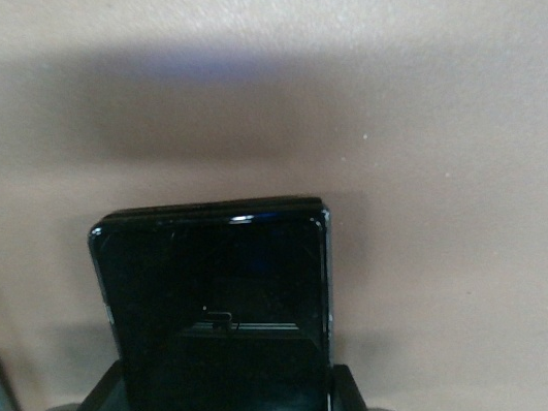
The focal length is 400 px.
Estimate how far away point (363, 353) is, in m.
0.146
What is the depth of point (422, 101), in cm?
11.3
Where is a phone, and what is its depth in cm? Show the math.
Position in the image: (216, 288)
Endpoints: (118, 344), (330, 335)
Size in pixels = √((330 - 118)² + (344 - 335)²) = 212 px
Physical size ≈ 7.0 cm
Distance = focal length · physical size / size in pixels = 400 · 7.0 / 212 = 13.2 cm
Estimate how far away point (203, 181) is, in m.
0.122
